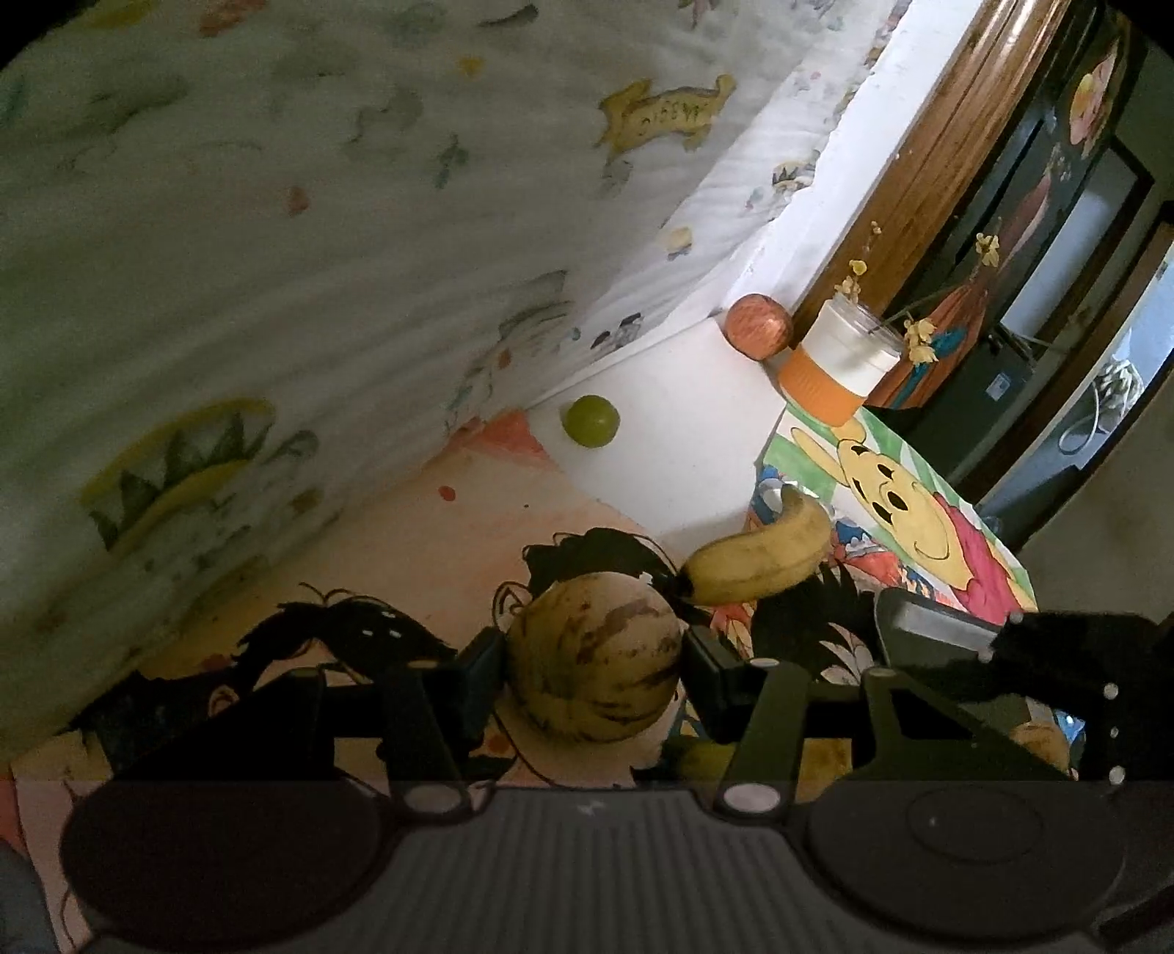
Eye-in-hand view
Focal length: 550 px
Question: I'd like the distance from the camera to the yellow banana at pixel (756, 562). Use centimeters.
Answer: Approximately 22.5 cm

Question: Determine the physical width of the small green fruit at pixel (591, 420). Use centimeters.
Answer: Approximately 2.7 cm

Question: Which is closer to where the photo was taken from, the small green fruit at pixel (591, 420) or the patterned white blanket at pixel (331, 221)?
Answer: The patterned white blanket

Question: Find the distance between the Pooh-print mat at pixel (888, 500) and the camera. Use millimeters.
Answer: Approximately 426 mm

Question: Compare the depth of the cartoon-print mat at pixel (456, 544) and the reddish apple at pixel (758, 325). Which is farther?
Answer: The reddish apple

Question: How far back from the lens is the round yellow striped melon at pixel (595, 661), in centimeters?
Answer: Approximately 12.3 cm

